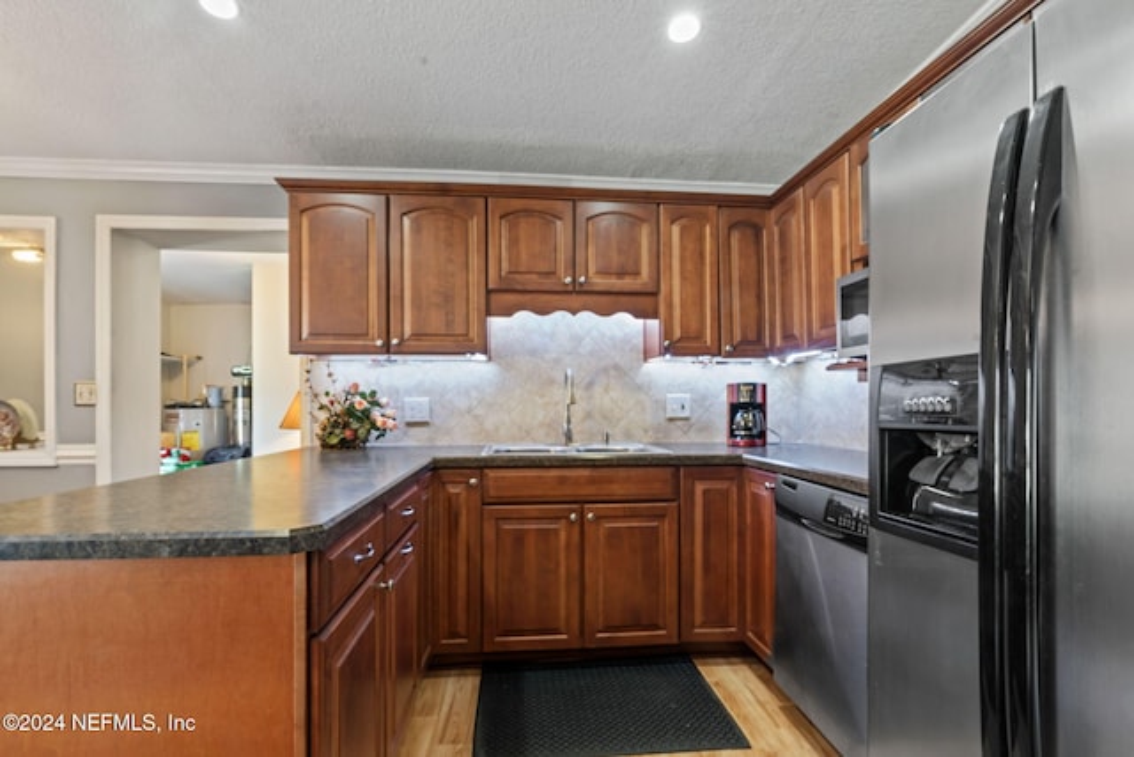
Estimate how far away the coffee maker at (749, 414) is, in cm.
268.8
